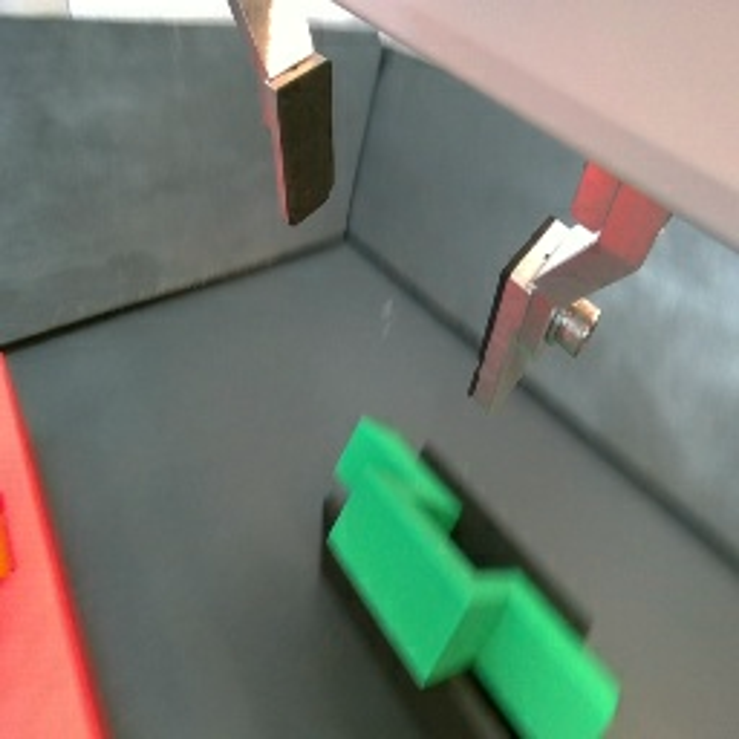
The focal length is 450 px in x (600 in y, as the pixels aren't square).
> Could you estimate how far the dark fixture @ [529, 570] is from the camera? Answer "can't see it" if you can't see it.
9.7 inches.
